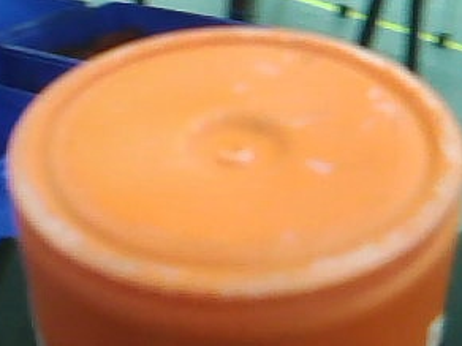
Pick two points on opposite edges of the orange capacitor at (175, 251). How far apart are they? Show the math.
Real span ≈ 4.4 cm
Endpoints: (21, 251), (454, 251)
Span in the image = 454 − 21 = 433 px
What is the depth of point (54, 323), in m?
0.078
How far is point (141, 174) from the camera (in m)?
0.078
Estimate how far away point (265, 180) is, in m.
0.078
